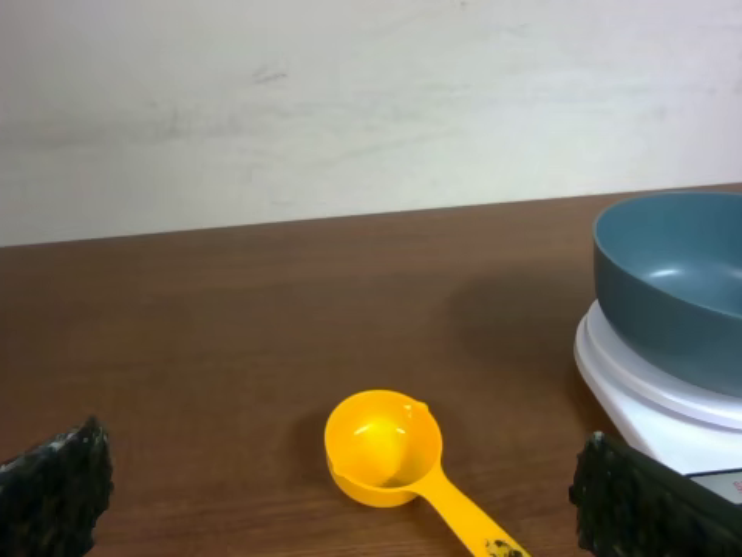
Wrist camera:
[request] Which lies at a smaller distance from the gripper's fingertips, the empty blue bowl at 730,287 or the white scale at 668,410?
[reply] white scale
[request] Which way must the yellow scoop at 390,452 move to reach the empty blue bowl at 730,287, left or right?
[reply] right
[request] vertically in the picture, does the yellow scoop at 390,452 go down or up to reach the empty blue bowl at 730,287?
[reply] up
